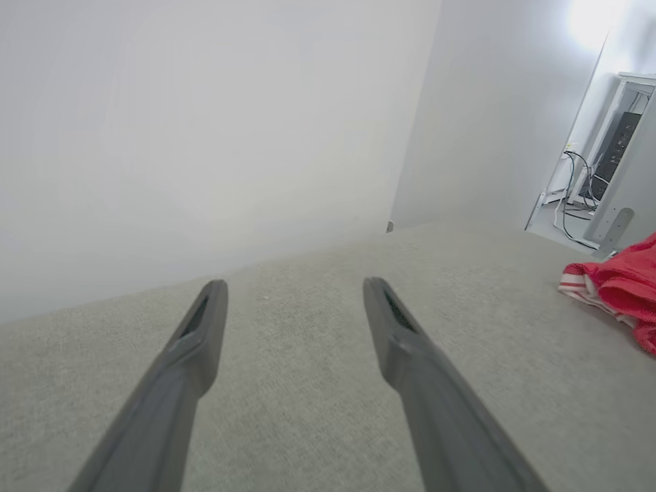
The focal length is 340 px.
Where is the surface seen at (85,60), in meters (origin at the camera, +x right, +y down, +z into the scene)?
(-0.237, -0.181, 0.302)

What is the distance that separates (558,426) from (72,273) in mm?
472

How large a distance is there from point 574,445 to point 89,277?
473 mm

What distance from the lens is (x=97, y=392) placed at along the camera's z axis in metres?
0.192

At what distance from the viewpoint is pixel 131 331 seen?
242mm

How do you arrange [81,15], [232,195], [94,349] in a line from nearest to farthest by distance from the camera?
[94,349] → [81,15] → [232,195]

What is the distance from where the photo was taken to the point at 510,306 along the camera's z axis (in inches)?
12.81

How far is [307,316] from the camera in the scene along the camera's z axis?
0.903 ft

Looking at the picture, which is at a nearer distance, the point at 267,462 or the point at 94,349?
the point at 267,462

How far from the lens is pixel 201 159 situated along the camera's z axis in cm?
42.2

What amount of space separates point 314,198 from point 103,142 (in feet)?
1.052

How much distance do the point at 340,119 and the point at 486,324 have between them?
0.379m

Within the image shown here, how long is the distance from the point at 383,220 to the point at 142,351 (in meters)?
0.571

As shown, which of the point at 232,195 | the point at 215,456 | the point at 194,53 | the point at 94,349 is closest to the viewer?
the point at 215,456

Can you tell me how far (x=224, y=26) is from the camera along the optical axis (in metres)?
0.369

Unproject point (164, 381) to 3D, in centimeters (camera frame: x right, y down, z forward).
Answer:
(-3.3, 2.8, 6.8)

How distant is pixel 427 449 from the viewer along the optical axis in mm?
68

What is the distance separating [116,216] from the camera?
38.1cm

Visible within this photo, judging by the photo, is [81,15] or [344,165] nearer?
[81,15]

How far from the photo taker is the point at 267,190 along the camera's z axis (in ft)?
1.663

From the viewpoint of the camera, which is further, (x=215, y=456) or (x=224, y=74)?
(x=224, y=74)

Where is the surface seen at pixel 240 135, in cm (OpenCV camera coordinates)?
(-11.8, -14.8, 44.3)

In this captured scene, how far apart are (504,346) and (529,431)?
73mm
